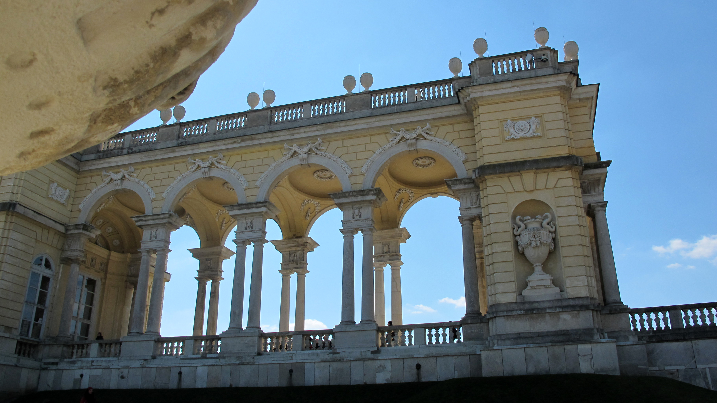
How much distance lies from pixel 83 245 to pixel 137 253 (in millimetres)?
5441

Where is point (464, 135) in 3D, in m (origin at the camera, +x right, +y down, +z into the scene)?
(3.55, -2.21, 21.22)

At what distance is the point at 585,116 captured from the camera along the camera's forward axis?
69.5 feet

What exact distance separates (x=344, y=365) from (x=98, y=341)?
30.1 ft

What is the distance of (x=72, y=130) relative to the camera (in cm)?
310

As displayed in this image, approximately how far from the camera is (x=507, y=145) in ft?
64.7

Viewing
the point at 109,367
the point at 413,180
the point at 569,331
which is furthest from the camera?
the point at 413,180

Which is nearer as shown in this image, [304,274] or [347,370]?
[347,370]

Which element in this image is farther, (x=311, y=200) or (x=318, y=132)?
(x=311, y=200)

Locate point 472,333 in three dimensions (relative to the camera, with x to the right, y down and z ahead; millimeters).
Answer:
(3368, 3878, 18625)

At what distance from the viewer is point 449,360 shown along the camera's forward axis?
18.1 meters

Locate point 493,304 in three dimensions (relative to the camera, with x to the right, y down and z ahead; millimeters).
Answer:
(3860, 2948, 18109)

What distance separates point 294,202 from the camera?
27344 mm

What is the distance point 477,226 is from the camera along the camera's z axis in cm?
2484

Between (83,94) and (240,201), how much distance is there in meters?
20.2

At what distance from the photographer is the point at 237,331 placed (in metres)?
21.0

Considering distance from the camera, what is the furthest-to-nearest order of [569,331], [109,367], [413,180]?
1. [413,180]
2. [109,367]
3. [569,331]

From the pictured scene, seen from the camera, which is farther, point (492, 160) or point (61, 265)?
point (61, 265)

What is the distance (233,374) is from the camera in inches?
783

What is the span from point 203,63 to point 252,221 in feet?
63.4

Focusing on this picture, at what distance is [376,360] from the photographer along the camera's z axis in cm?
1872

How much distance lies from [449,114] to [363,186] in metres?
3.79

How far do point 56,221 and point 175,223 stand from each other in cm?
448
